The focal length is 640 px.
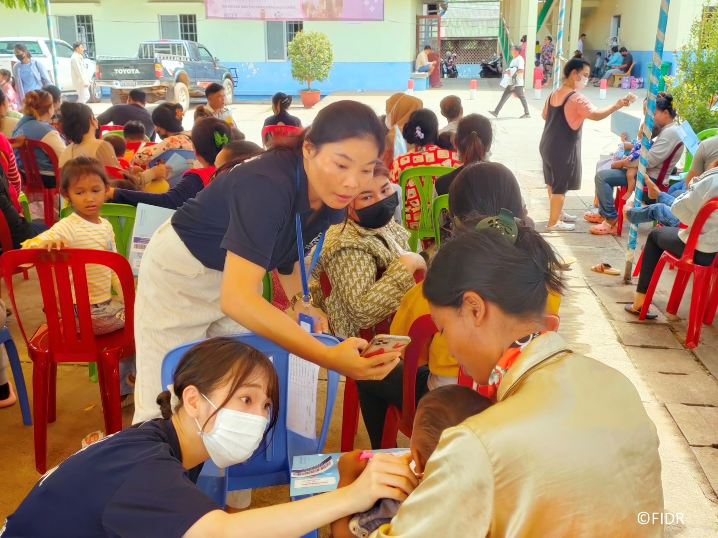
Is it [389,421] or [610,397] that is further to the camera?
[389,421]

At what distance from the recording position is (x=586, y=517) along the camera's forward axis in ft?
3.21

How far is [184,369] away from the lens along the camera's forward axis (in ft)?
4.91

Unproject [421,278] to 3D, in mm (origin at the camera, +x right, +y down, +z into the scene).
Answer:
(236, 35, 2447)

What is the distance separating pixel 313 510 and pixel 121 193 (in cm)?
235

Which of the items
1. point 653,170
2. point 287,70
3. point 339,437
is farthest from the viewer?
point 287,70

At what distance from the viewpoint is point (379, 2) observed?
15398 mm

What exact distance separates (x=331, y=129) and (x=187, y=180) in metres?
1.84

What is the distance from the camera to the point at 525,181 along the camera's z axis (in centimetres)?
827

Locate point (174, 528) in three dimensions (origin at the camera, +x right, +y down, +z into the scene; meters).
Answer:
(-0.33, 0.47, 1.17)

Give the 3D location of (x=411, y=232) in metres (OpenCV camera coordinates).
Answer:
(0.35, -0.25, 4.34)

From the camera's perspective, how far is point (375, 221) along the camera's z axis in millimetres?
2475

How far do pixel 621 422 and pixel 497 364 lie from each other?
0.77ft

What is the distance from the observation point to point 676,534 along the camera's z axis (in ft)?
7.10

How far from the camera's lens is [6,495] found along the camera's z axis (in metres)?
2.44

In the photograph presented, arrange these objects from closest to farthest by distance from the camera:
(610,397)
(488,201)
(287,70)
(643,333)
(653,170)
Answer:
(610,397), (488,201), (643,333), (653,170), (287,70)

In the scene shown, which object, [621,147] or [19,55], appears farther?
[19,55]

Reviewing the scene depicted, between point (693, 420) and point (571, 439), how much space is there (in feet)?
7.65

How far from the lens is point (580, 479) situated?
975 millimetres

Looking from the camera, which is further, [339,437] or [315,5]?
[315,5]

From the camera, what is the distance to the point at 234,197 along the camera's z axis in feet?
5.34

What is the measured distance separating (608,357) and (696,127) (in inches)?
156

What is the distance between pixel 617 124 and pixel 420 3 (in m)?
15.3
